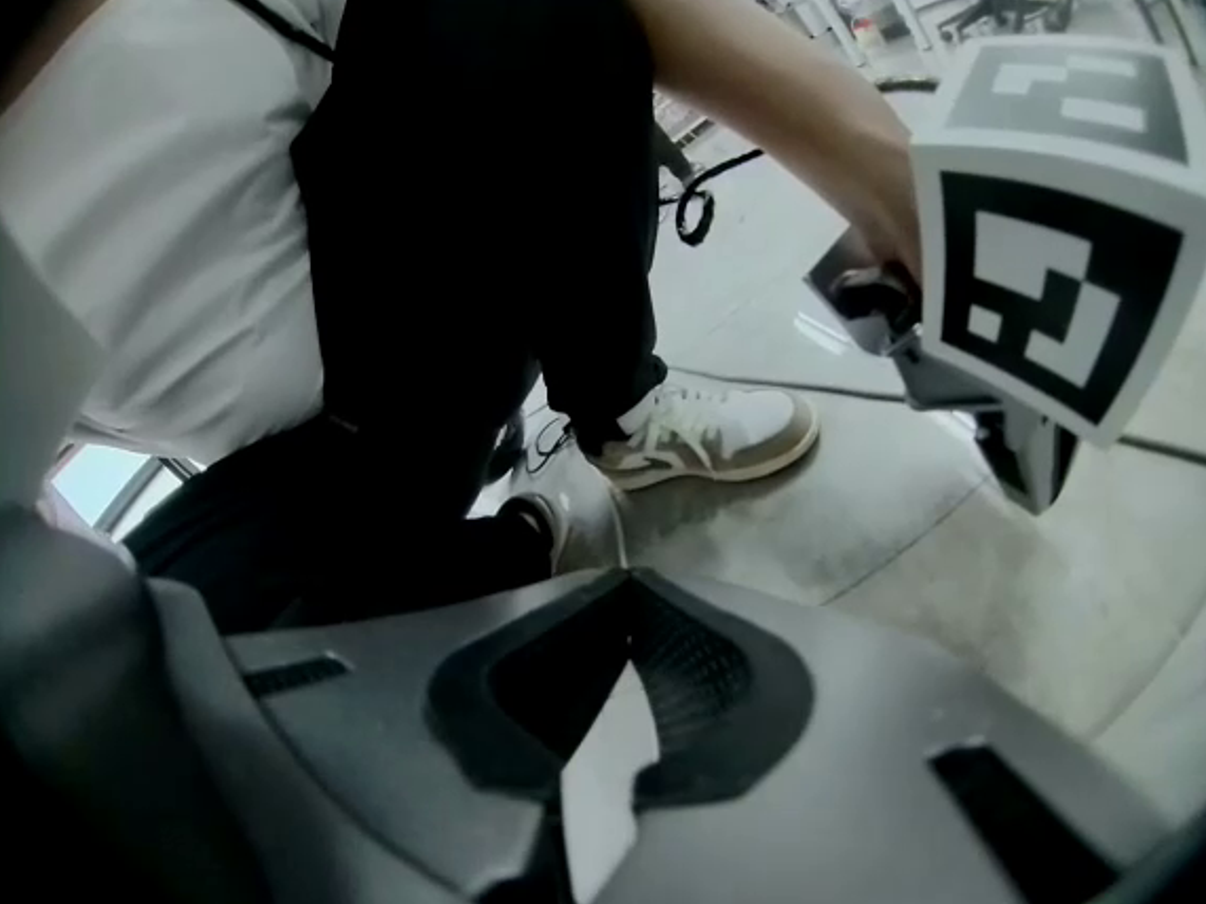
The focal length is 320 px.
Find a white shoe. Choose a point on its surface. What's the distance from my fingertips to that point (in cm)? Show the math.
Where the fingertips would meet: pixel (614, 559), depth ≈ 10.7 cm
White shoe: pixel (727, 436), depth ≈ 29.1 cm
Ahead = object depth - fingertip depth = 29.1 - 10.7 = 18.4 cm
Right of the fingertips ≈ 9.4 cm
Down from the fingertips ≈ -2.8 cm
Distance = sqrt(ahead^2 + right^2 + down^2) = sqrt(18.4^2 + 9.4^2 + (-2.8)^2) = 20.9 cm
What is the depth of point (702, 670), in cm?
6.7
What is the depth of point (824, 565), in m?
0.208
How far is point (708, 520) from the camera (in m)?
0.305
